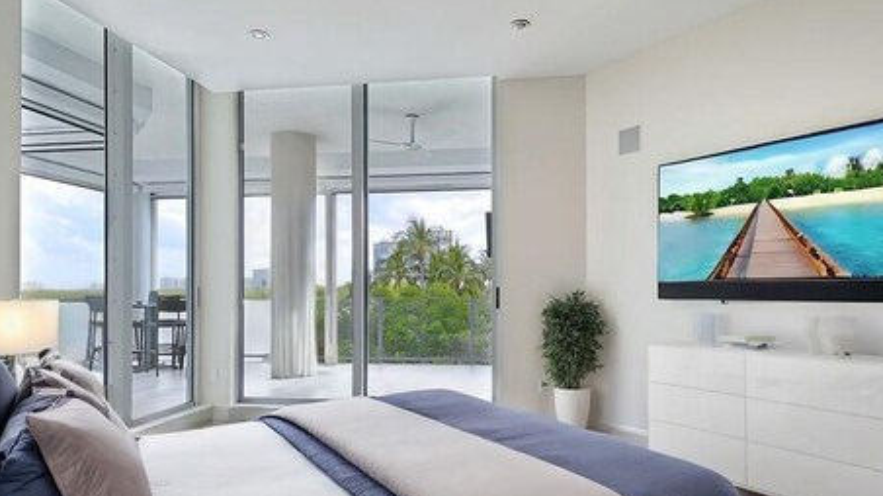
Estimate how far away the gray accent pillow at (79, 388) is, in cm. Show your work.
Edge pixels: (18, 395), (126, 424)
Physical size ≈ 32.1 cm
Size in pixels = √((126 − 18)² + (424 − 395)²) = 112 px
Focal length ≈ 610 px
Distance from the camera = focal length × physical size / size in pixels = 610 × 32.1 / 112 = 174.8 cm
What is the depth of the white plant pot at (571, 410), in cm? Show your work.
Edge pixels: (581, 388), (581, 428)
Physical size ≈ 29.9 cm
Size in pixels = 428 − 388 = 40 px
Distance from the camera = focal length × physical size / size in pixels = 610 × 29.9 / 40 = 456.0 cm
